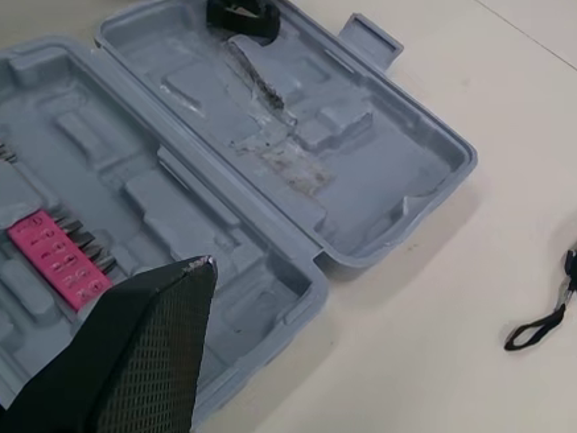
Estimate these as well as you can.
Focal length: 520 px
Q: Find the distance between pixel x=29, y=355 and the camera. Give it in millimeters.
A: about 196 mm
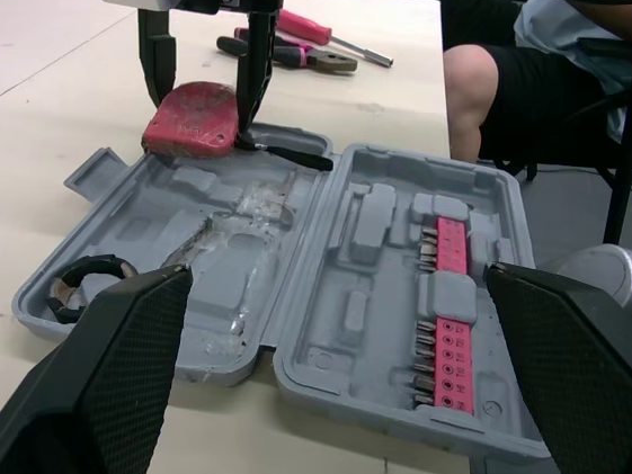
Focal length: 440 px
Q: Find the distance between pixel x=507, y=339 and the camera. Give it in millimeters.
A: about 93 mm
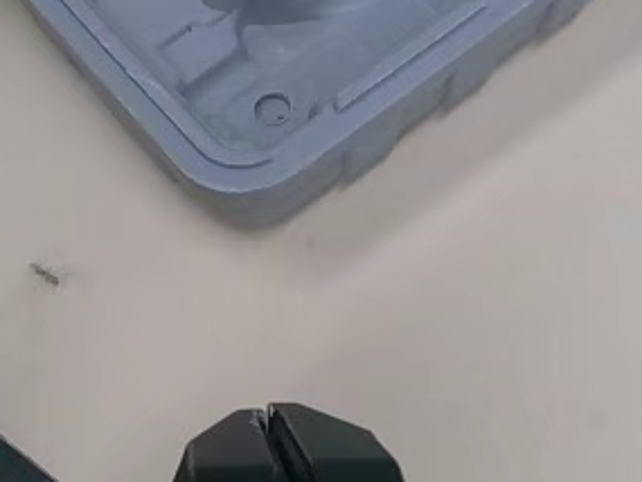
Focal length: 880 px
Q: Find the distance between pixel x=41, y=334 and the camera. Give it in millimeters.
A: about 166 mm
